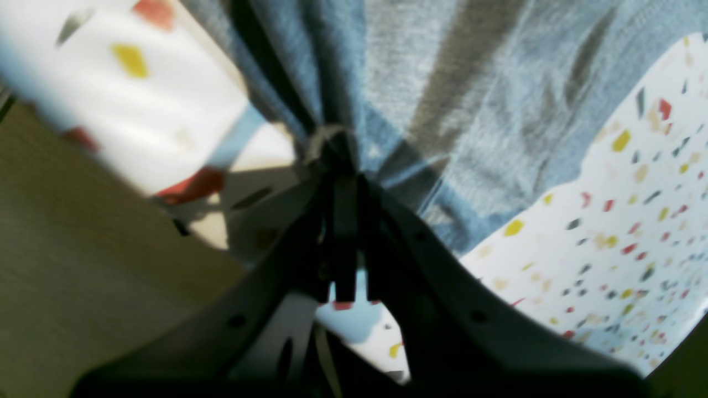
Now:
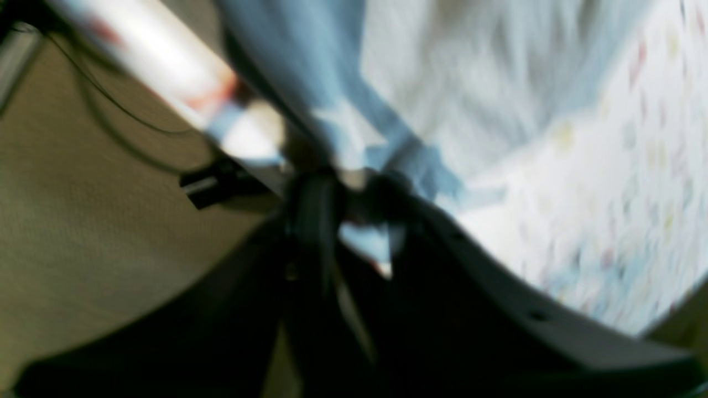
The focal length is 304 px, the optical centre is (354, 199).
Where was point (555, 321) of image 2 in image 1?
on the gripper
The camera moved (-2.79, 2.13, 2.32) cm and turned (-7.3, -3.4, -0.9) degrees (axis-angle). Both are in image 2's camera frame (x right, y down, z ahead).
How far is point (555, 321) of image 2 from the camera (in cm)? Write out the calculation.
Match in image 1: it moves with the camera, so can't triangulate
Depth by eye ~ 5.3 cm
